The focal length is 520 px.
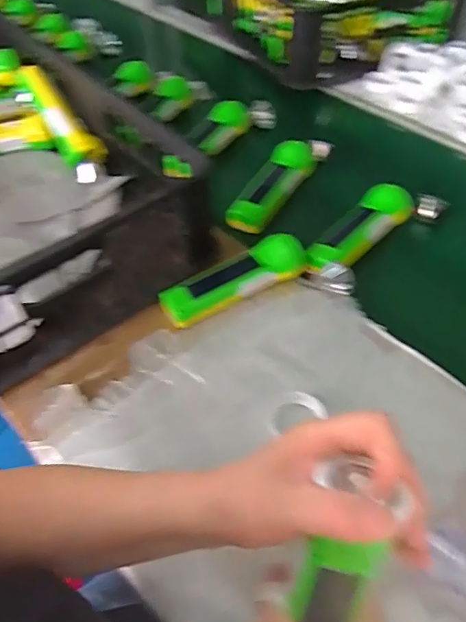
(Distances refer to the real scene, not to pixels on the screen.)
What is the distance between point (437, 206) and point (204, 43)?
555mm

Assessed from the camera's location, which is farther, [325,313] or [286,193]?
[286,193]

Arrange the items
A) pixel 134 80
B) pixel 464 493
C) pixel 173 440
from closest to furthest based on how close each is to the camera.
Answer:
pixel 464 493 → pixel 173 440 → pixel 134 80

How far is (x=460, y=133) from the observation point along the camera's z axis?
0.782 metres

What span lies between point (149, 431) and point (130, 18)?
729mm

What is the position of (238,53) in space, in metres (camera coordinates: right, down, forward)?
(0.011, -0.459, 0.937)

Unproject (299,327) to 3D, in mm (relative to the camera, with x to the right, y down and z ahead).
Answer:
(71, 18, 552)

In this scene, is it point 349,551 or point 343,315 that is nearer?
point 349,551

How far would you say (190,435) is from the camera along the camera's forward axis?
0.486 metres

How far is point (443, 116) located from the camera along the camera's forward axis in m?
0.800

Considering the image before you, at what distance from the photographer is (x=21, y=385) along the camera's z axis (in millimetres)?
504

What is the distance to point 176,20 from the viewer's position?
0.922 m

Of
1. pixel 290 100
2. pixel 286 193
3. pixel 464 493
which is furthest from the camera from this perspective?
pixel 290 100

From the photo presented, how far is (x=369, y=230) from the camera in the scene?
24.55 inches

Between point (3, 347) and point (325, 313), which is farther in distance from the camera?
point (325, 313)

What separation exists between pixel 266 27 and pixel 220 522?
2.566 ft

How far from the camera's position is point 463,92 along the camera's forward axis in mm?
805

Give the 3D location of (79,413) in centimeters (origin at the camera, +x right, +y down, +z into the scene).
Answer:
(-14.3, 9.7, 48.9)

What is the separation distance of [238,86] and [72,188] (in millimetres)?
470

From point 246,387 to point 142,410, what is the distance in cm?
10.1

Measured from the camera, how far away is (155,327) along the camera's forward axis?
563 millimetres

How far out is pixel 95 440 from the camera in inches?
18.69

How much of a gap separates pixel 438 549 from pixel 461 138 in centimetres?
61.5
